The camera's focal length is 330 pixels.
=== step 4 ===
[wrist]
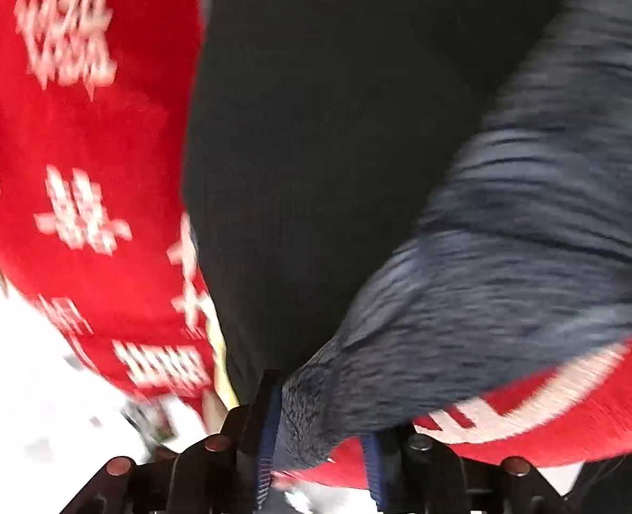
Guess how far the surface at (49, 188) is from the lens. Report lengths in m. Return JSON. {"value_m": 0.382}
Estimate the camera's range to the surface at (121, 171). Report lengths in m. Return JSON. {"value_m": 0.399}
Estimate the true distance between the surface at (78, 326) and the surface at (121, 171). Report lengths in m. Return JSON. {"value_m": 0.619}
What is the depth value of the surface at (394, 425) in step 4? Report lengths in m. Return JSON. {"value_m": 0.081}
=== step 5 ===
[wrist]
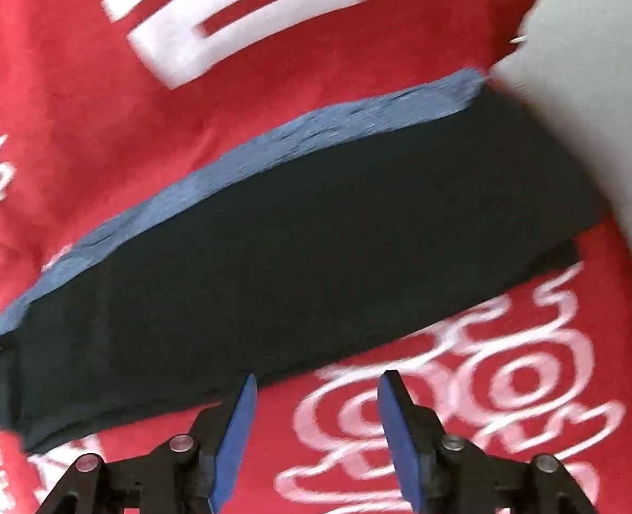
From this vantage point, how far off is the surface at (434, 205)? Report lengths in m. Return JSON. {"value_m": 0.196}
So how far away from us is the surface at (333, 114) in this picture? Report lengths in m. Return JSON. {"value_m": 0.224}
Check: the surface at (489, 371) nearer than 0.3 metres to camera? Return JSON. {"value": true}
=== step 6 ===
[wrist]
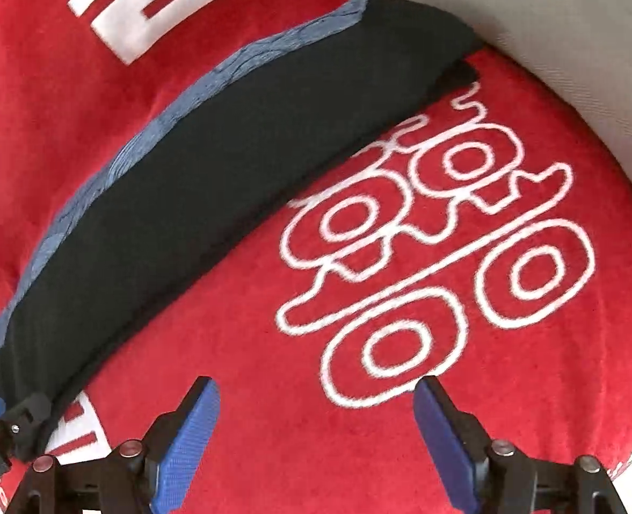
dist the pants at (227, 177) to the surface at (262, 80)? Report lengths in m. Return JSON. {"value_m": 0.098}
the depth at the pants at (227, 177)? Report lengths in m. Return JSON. {"value_m": 0.210}
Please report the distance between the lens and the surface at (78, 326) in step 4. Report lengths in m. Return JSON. {"value_m": 0.749}
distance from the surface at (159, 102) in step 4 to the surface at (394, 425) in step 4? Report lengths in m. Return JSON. {"value_m": 0.411}
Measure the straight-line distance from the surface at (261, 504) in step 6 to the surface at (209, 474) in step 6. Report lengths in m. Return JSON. {"value_m": 0.038}
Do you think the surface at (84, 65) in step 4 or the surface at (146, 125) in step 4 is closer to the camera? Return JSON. {"value": "surface at (84, 65) in step 4"}
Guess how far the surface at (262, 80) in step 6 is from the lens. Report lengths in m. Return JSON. {"value_m": 0.241}
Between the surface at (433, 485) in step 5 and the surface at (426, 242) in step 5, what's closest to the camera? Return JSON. {"value": "surface at (433, 485) in step 5"}
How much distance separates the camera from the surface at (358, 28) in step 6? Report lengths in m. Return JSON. {"value_m": 0.238}
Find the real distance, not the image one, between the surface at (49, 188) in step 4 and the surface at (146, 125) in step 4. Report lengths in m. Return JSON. {"value_m": 0.210}
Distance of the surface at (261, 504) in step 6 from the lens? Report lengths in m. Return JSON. {"value_m": 0.148}
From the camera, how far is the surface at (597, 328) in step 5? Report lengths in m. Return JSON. {"value_m": 0.132}
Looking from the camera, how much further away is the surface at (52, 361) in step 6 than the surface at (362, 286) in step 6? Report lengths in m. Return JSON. {"value_m": 0.048}
